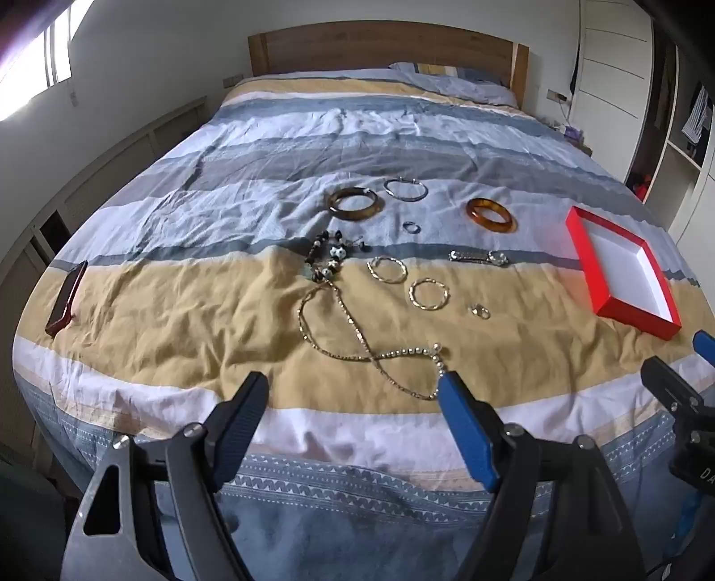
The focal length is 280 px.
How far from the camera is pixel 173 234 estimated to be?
13.55 inches

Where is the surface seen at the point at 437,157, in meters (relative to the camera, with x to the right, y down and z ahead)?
(0.172, -0.296, 0.493)

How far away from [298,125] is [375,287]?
67.2cm

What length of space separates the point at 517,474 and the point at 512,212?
42.5 cm

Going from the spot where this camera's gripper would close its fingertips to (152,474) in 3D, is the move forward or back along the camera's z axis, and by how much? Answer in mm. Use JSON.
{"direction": "back", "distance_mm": 76}

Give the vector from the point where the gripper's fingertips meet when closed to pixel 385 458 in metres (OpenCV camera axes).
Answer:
(0.023, 0.076, 0.040)

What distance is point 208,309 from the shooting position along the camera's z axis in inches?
10.30

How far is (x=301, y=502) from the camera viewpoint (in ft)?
0.431

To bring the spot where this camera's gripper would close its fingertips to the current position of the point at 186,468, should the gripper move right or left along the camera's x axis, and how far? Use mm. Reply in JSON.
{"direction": "left", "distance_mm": 43}

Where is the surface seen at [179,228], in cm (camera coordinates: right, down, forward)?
(-26.8, -11.2, 35.1)

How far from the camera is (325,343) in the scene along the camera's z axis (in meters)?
0.232

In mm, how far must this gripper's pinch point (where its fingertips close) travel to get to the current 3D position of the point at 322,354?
100

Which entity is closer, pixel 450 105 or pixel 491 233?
pixel 491 233

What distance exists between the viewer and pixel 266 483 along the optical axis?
0.141 m

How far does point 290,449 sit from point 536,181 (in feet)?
2.054

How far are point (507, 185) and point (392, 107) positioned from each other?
662 mm

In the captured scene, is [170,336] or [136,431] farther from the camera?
[170,336]

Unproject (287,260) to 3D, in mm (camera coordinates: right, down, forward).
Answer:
(-72, -44, 290)

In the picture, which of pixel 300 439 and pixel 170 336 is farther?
pixel 170 336

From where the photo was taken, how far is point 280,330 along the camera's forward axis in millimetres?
240

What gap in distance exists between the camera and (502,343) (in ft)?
0.709

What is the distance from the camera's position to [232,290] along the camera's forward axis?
27.8 centimetres

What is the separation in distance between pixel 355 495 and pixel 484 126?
101.8 centimetres

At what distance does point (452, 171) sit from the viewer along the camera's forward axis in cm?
44.7

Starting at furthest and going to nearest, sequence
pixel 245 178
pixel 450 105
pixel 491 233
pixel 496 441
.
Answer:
1. pixel 450 105
2. pixel 245 178
3. pixel 491 233
4. pixel 496 441

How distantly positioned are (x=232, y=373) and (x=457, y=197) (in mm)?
390

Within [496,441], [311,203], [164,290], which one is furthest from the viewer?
[311,203]
